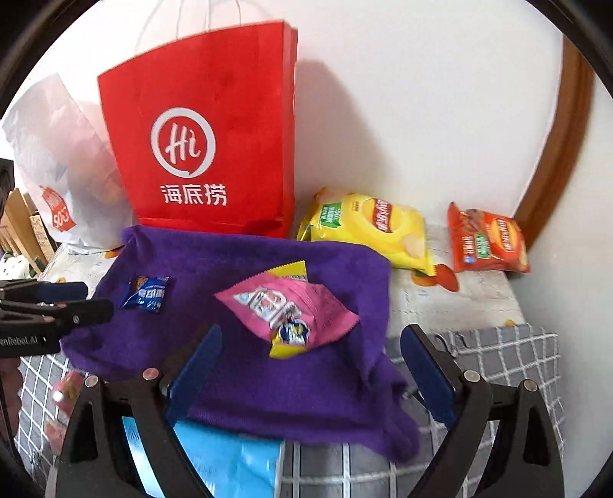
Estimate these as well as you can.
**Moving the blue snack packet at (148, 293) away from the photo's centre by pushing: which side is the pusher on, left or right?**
right

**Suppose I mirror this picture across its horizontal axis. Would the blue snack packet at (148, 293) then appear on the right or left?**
left

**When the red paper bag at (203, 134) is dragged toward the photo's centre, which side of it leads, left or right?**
right

